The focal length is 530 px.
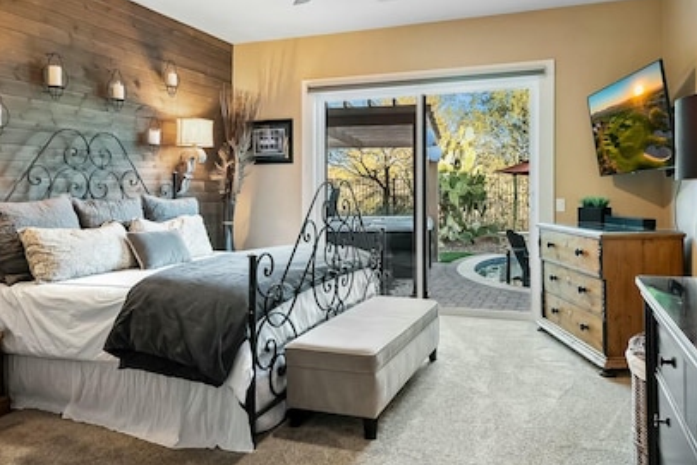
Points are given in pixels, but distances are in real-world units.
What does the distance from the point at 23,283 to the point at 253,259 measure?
1.54 m

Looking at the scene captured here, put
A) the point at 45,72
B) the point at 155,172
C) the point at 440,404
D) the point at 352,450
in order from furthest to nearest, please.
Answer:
the point at 155,172, the point at 45,72, the point at 440,404, the point at 352,450

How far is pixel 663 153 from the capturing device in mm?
3316

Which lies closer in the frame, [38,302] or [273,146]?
[38,302]

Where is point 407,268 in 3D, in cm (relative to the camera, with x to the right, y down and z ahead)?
(61, 35, 532)

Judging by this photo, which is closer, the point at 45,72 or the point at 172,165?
the point at 45,72

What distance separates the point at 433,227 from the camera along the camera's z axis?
209 inches

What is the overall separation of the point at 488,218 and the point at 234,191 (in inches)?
101

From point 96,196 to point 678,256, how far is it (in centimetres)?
418

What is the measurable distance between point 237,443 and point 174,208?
2389 millimetres

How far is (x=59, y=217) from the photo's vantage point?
3.50 meters

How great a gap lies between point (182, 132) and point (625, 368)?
400cm

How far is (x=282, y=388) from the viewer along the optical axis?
2.83 meters

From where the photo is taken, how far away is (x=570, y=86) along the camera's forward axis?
4307mm

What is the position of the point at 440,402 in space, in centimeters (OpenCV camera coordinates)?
(53, 95, 303)

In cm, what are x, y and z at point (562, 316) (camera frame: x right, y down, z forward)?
(166, 64, 403)

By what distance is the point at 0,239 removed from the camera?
126 inches

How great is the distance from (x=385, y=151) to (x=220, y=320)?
327 cm

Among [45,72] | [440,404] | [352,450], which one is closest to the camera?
[352,450]

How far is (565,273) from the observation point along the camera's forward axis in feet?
12.9

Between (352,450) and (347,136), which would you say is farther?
(347,136)

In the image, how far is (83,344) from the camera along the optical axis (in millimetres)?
2915

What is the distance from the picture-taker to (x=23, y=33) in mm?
3561
